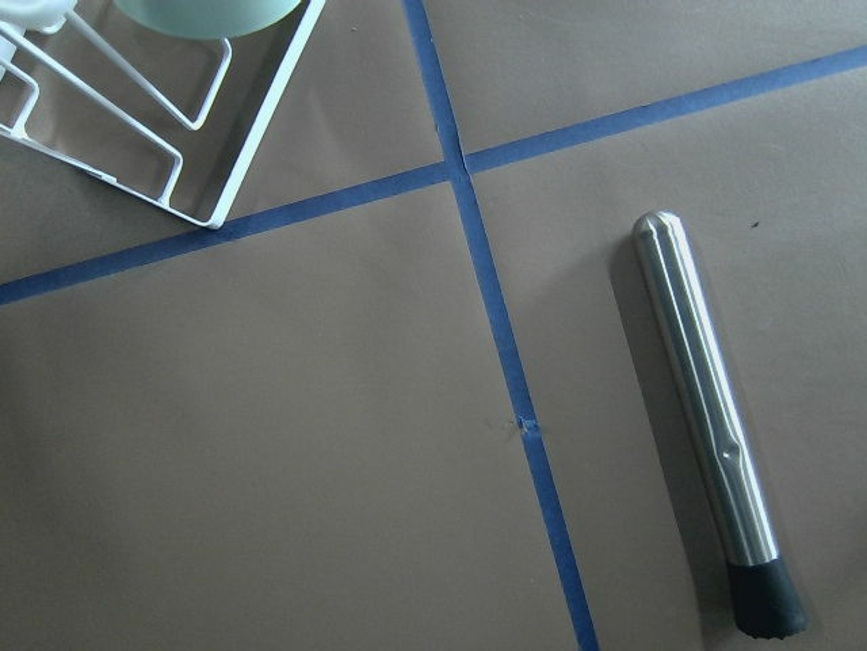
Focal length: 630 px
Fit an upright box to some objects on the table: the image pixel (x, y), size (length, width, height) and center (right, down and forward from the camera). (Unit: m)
metal cocktail muddler: [766, 601], [0.204, 0.027, 0.025], [0.132, 0.046, 0.303] m

